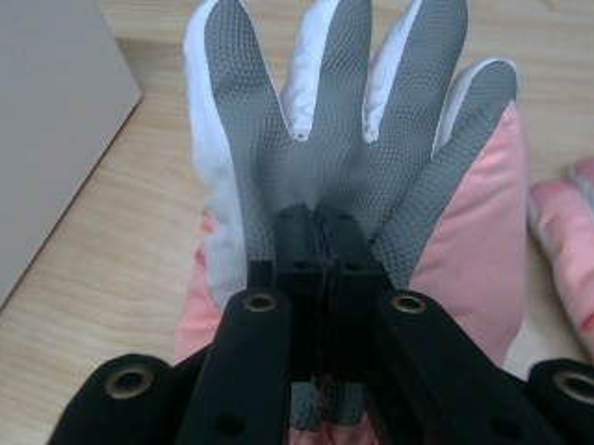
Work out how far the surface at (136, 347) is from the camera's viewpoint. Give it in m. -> Depth: 0.220 meters.
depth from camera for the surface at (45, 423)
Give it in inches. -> Depth: 7.9 inches.
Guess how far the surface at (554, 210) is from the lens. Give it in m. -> Around 0.211 meters.
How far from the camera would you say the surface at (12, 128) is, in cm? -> The camera is 21.9 centimeters from the surface at (12, 128).
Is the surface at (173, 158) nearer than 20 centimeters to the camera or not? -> No.
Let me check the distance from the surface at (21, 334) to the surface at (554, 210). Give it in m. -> Roughly 0.303 meters.
